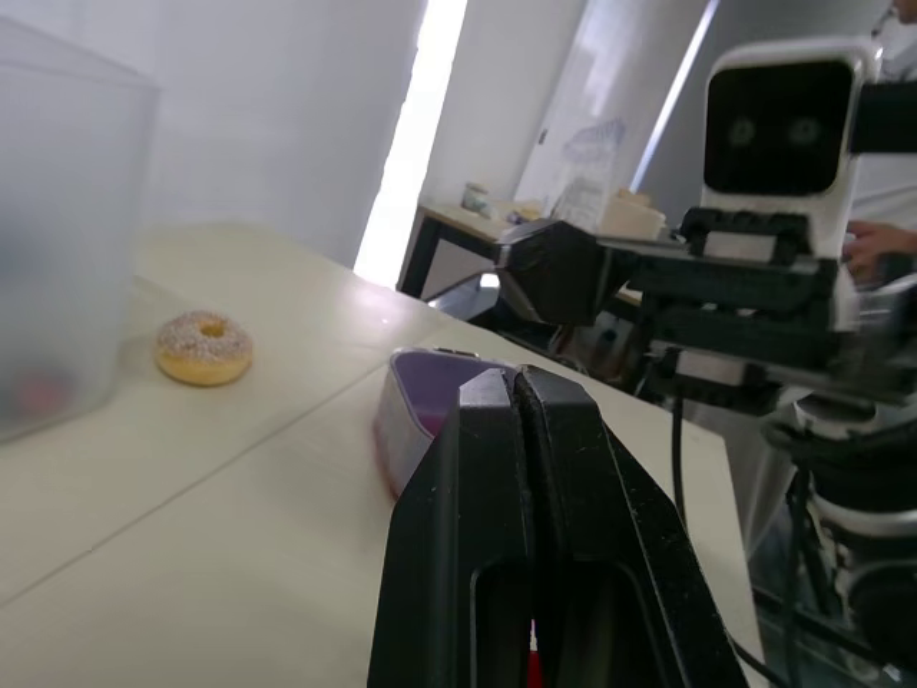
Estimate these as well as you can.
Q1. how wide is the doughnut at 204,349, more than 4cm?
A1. Yes

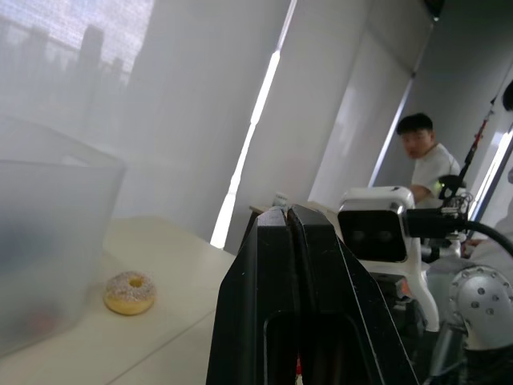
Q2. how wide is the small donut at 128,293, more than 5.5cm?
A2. Yes

